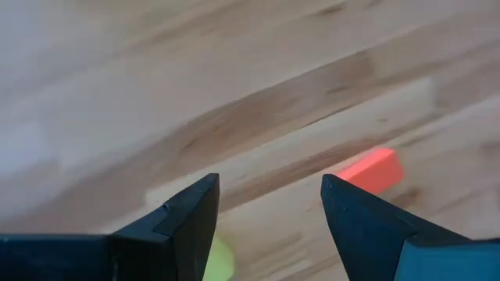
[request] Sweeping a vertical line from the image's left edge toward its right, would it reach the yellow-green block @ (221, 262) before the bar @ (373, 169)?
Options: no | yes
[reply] yes
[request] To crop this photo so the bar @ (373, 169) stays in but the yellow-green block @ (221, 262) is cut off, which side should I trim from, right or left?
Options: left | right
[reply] left
